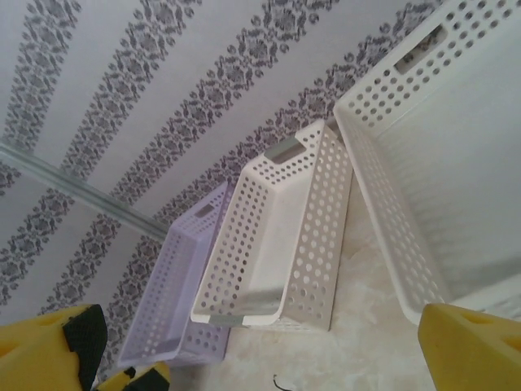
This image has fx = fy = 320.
Input: Suppose the robot wants the white basket at (429,122) dead centre in its view. Should it rotate the camera right or left?
Output: right
Input: Left or right: which direction should I push the white basket at (429,122) to widen its gap from the photo's centre line?
Output: right
